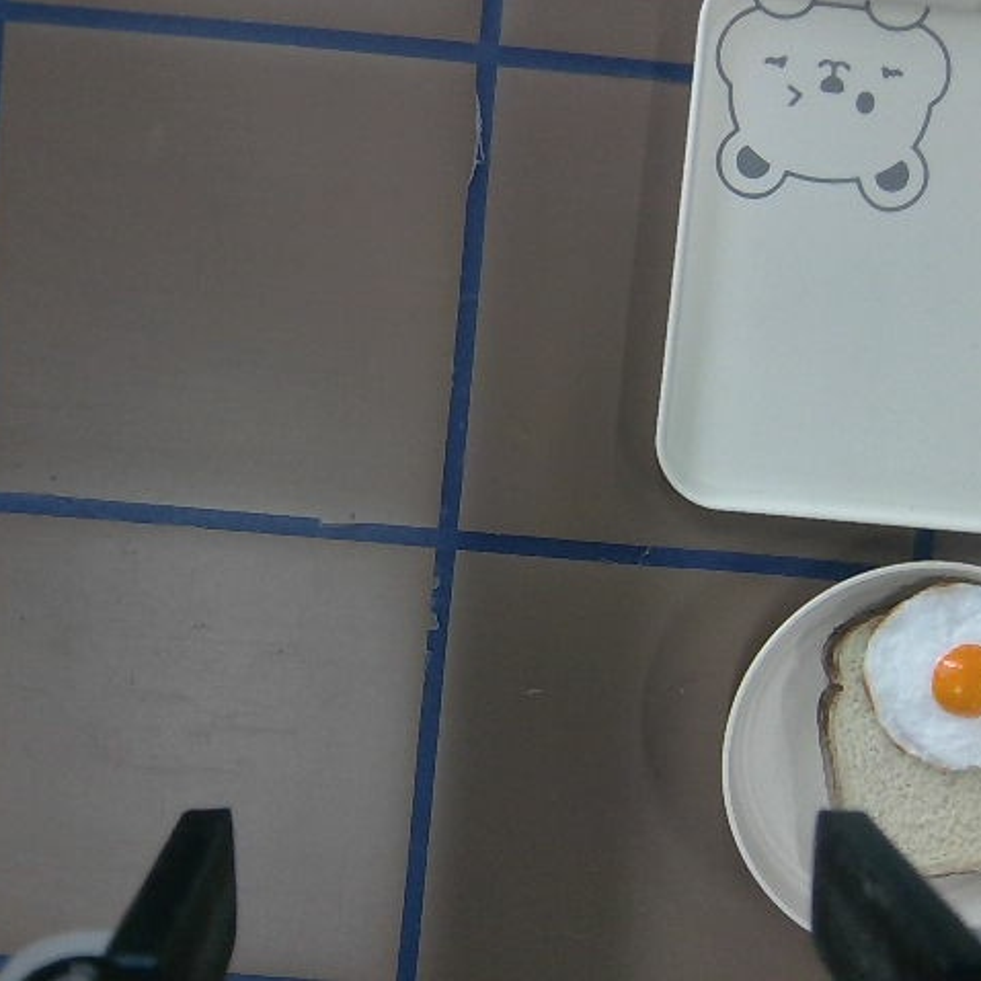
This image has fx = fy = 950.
<question>The gripper must shift which way to line up with the plate at 776,797, left or right?</question>
<answer>right</answer>
<question>Distance the end effector must still advance to draw even with the plate at 776,797? (Unit: inches) No need to be exact.</question>
<answer>12 in</answer>
